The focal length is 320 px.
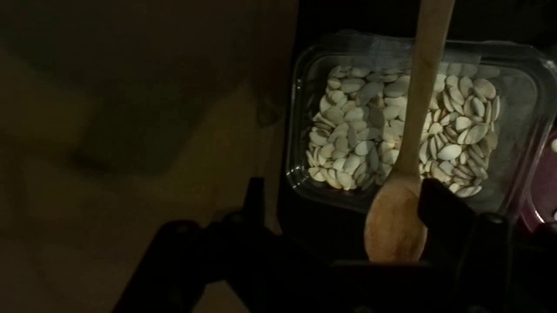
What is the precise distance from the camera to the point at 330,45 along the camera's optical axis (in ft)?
0.84

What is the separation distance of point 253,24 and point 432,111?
0.737 ft

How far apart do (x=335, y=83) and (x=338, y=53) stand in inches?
1.46

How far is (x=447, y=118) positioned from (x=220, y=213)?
28.9 cm

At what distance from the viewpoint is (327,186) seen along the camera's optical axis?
0.30m

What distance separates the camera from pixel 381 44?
28.4cm

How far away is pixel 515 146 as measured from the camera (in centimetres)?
24.2

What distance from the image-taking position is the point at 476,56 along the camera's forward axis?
0.727 feet

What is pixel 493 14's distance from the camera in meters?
0.36

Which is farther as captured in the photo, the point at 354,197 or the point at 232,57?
the point at 232,57

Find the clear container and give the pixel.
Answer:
(518, 100)

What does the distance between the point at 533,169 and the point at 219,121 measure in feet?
0.97

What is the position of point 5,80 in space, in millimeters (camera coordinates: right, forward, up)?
(-178, 207, 50)

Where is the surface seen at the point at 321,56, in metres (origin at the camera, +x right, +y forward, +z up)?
(0.034, 0.263, 0.083)

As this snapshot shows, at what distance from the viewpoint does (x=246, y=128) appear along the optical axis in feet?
1.36

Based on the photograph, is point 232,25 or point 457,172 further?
point 232,25

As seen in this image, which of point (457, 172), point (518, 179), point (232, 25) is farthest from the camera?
point (232, 25)

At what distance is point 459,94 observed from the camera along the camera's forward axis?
27.0 cm
